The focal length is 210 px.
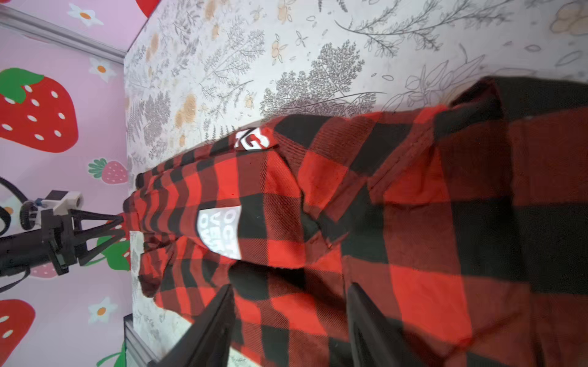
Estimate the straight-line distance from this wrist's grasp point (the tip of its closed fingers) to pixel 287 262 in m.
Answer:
0.07

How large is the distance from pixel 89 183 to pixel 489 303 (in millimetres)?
798

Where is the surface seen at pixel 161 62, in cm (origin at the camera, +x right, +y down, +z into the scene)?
(-26.4, -22.2, 41.8)

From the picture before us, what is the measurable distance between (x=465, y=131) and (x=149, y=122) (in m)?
0.56

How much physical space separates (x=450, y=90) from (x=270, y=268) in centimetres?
19.2

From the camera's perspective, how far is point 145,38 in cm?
47.6

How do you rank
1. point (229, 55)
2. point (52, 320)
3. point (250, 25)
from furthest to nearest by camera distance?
point (52, 320)
point (229, 55)
point (250, 25)

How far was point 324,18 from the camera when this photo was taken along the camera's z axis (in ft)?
0.61

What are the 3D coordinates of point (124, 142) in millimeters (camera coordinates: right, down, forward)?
(-509, -105, 626)

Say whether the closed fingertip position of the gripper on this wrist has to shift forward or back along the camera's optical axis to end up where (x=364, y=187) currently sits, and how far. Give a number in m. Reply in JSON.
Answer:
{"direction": "forward", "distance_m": 0.039}

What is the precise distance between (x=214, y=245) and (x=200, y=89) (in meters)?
0.23

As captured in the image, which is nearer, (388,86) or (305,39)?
(388,86)

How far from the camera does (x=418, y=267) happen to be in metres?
0.13

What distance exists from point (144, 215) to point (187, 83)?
9.53 inches

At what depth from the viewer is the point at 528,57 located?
0.11 metres

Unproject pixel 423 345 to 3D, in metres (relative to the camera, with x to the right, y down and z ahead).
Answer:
(0.084, 0.099, 0.130)

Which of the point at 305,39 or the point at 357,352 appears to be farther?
the point at 305,39

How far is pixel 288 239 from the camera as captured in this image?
0.545 feet

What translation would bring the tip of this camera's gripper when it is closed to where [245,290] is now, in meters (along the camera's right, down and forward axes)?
(-0.042, 0.048, 0.099)

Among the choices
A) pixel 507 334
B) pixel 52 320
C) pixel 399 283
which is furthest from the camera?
pixel 52 320

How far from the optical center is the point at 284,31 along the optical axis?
0.712 ft

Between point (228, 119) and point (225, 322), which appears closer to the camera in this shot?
point (225, 322)

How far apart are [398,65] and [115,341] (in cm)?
88.3

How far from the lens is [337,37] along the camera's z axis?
0.18 m

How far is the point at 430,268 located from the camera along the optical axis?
123mm

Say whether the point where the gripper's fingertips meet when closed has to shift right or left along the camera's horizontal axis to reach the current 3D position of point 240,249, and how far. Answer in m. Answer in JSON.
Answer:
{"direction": "left", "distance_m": 0.047}

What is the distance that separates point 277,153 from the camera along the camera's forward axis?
0.18 meters
